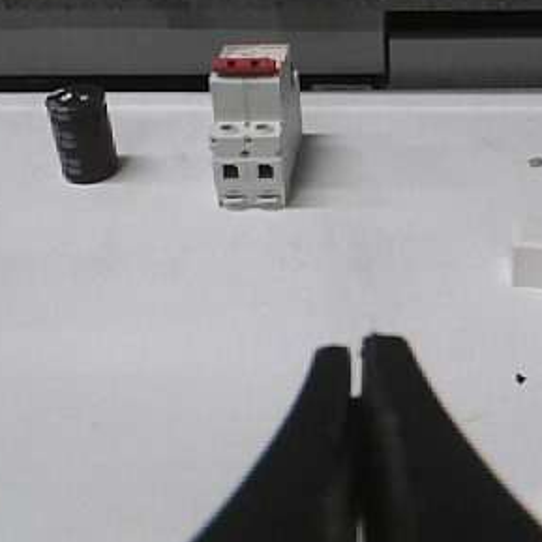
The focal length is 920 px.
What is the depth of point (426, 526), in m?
0.074
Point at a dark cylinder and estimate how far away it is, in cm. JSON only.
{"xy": [75, 107], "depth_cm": 47.4}
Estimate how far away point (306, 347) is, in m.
0.378
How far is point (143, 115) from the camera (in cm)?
56.4
